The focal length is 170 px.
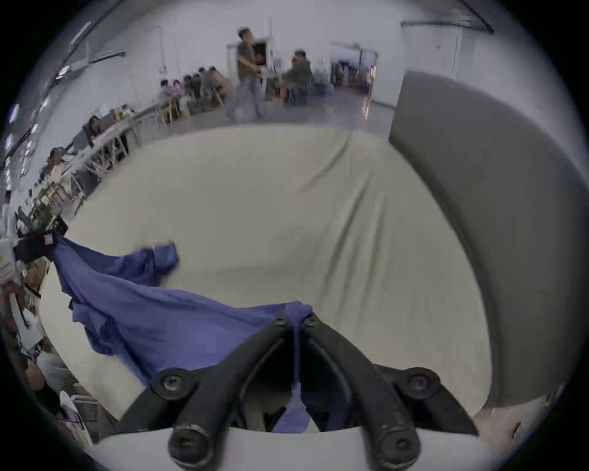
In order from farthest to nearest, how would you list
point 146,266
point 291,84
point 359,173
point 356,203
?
point 291,84
point 359,173
point 356,203
point 146,266

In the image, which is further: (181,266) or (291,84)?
(291,84)

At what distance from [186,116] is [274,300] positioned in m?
5.069

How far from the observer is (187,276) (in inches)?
14.00

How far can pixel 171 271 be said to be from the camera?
0.359 m

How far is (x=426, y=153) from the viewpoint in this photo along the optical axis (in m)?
0.596

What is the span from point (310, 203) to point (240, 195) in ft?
0.718

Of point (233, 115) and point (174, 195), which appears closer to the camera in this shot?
point (174, 195)

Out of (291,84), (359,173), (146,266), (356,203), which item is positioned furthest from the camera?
(291,84)

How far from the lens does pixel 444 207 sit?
1.718 ft

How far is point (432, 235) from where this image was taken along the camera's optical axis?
45.1 centimetres

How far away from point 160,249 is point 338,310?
0.461 m

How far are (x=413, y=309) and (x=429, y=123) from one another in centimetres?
79.3

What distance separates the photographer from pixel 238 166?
635mm

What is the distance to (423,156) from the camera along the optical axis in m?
0.621

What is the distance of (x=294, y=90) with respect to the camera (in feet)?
9.657

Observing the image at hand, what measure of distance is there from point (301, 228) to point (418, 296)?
0.347 metres

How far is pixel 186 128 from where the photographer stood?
101.99 inches

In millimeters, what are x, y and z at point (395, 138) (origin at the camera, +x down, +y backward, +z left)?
(-589, -840, -613)

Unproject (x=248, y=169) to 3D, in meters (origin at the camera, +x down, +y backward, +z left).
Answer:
(-0.251, -0.616, 0.174)

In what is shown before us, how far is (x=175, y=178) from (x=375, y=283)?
80.9cm

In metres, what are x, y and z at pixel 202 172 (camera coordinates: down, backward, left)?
(-0.256, -0.614, 0.374)

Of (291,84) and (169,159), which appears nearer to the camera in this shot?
(169,159)
